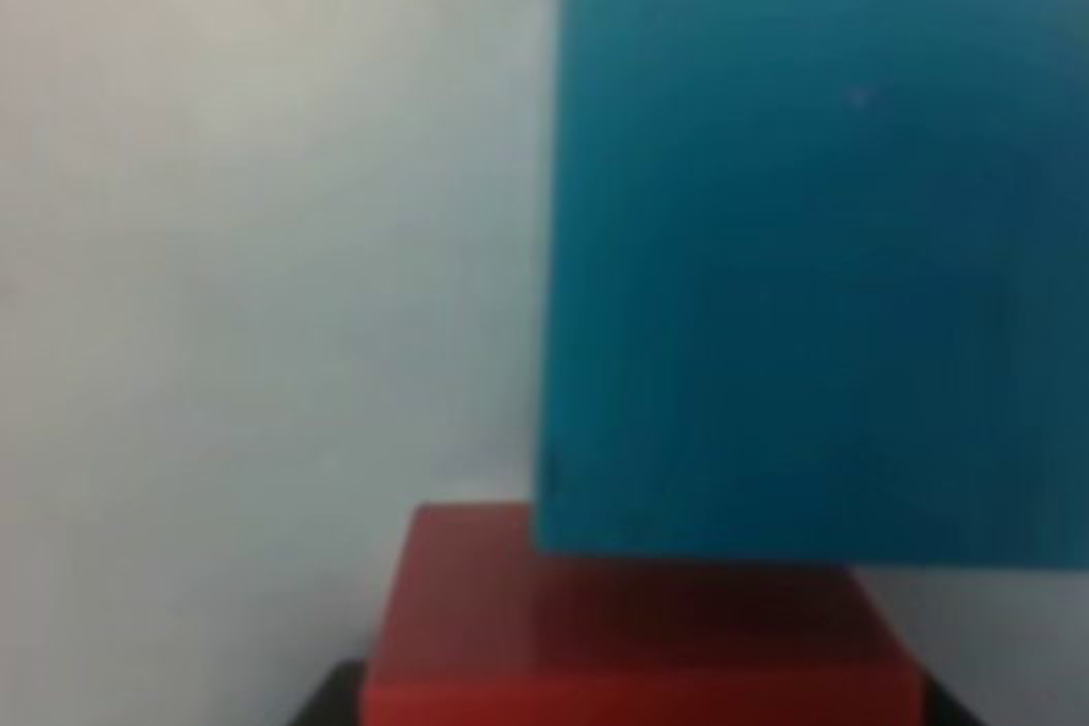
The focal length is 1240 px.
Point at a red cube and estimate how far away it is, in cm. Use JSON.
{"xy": [637, 722], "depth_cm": 9.8}
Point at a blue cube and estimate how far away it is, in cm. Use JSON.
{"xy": [852, 251], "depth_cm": 8.3}
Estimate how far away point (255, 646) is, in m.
0.128
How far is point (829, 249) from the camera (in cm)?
8.3
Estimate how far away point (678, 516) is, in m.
0.086
